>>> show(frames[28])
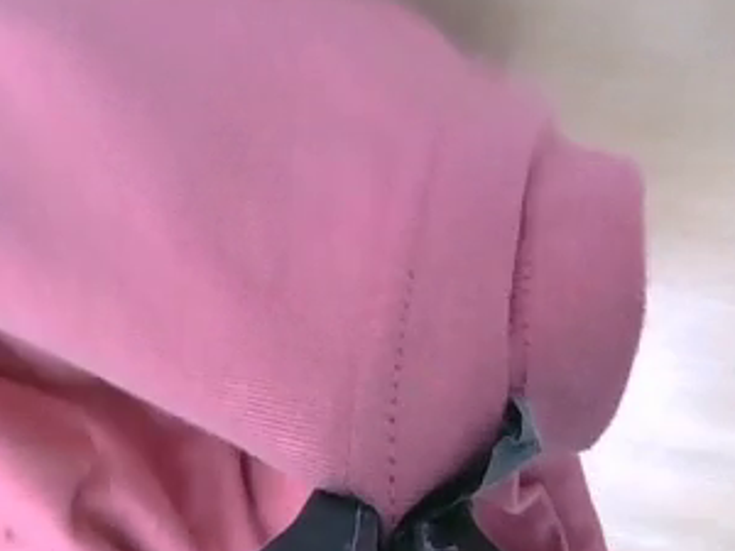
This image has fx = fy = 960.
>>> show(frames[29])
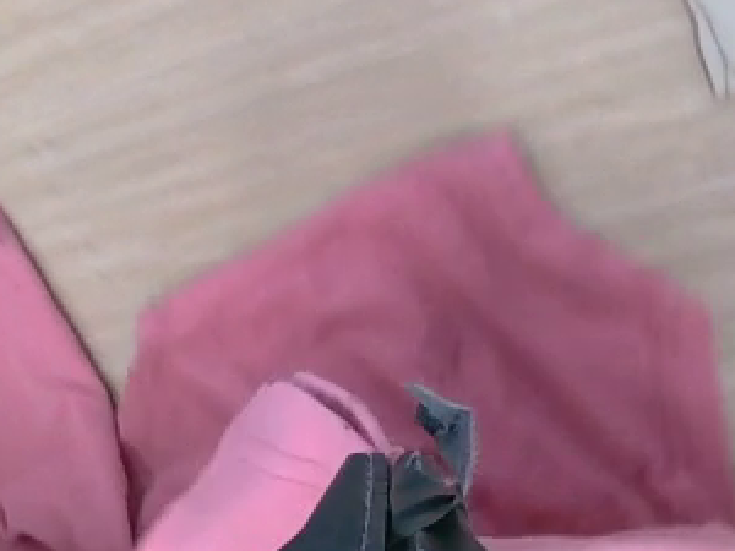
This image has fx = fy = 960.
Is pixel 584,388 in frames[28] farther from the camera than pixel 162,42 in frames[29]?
no
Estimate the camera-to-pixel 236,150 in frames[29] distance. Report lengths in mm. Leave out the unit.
534
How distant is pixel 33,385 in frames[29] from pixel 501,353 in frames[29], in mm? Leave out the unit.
293
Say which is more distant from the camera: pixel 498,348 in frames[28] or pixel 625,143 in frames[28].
pixel 625,143 in frames[28]
